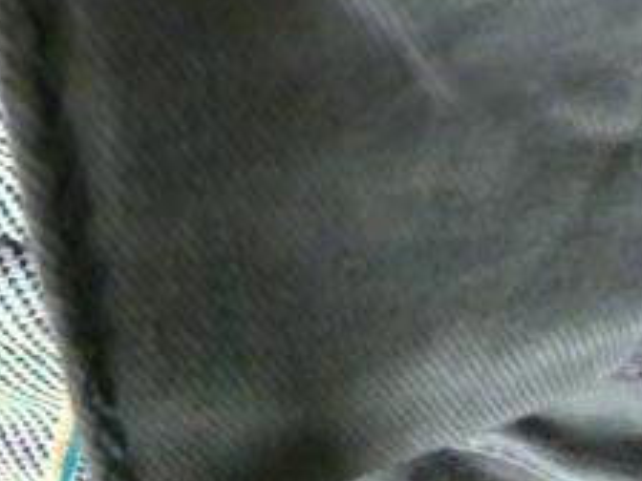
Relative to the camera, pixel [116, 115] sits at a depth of 0.076m.
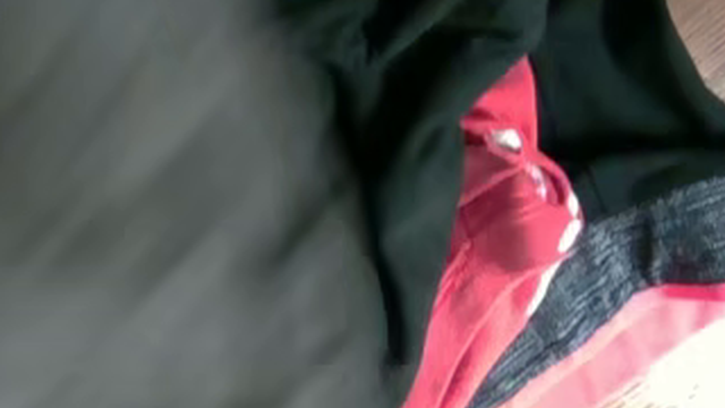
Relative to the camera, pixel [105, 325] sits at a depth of 0.275m.
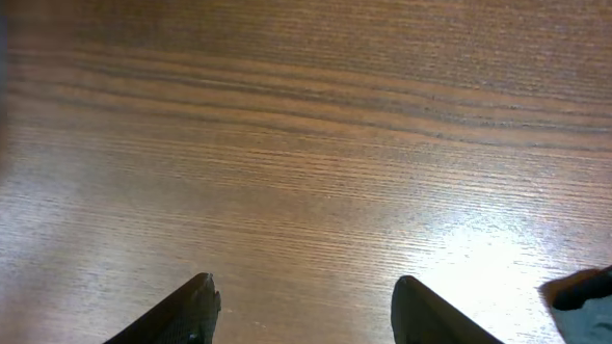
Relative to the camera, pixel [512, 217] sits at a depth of 0.201m.
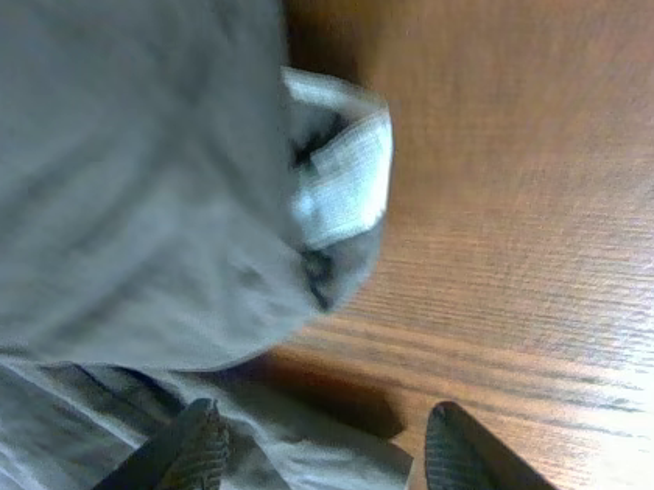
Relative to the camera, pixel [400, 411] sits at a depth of 0.204m.
